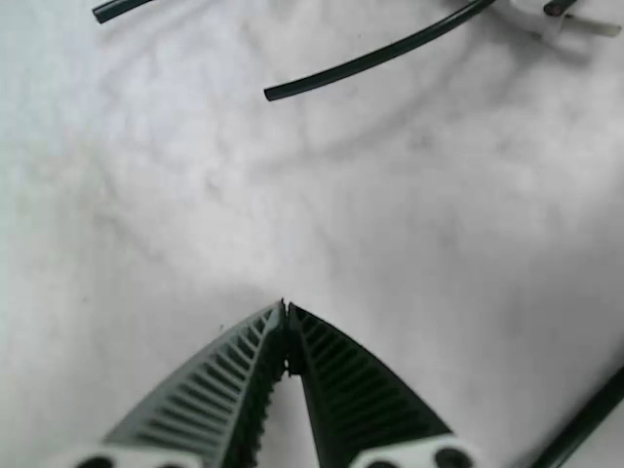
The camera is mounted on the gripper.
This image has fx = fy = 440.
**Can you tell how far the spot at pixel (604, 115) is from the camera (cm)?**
around 11.8 cm

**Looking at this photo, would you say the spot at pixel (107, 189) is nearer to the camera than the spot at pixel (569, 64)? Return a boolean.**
false

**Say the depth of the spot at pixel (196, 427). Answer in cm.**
around 8.6 cm

